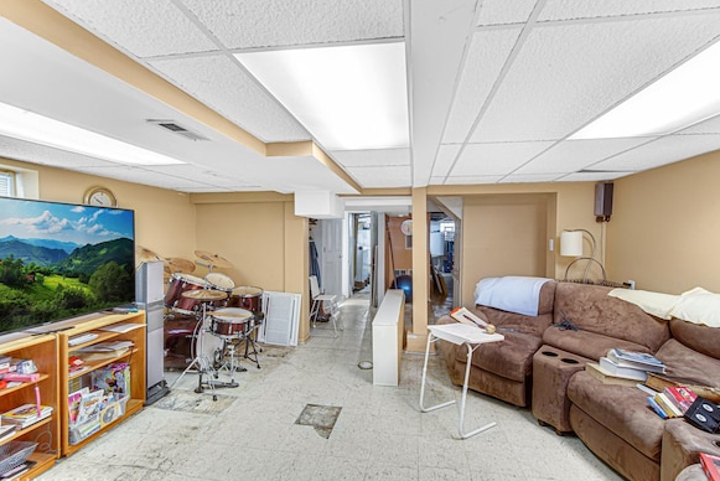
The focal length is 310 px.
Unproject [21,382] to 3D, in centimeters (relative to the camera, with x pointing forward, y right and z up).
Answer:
(200, -215, -90)

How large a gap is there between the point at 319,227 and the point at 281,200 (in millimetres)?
1878

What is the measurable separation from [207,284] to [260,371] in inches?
46.8

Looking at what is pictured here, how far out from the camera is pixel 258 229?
490cm

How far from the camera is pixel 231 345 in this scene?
360cm

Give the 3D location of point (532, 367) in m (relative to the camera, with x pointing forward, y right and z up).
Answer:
(2.73, 1.55, -1.14)

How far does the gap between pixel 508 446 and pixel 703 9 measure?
8.64ft

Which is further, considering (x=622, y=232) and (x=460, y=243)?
(x=460, y=243)

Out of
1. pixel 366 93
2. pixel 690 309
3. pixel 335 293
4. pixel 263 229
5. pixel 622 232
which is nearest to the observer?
pixel 366 93

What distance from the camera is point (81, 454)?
2.25 metres

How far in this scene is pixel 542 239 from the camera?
449cm

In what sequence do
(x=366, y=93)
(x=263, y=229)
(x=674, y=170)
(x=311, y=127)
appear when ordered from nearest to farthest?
(x=366, y=93) < (x=311, y=127) < (x=674, y=170) < (x=263, y=229)

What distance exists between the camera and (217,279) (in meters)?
3.68

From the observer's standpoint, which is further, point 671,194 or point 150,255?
point 150,255

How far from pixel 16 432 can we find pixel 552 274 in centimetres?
515

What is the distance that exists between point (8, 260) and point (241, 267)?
2.90 m

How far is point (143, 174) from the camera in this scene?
10.6ft

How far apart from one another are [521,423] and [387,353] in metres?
1.30

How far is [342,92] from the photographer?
4.78 ft

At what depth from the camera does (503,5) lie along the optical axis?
0.89 metres

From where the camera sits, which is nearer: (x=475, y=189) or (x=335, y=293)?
(x=475, y=189)

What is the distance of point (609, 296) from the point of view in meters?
3.02

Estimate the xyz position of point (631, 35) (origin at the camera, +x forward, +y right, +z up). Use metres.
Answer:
(1.03, 0.93, 0.70)
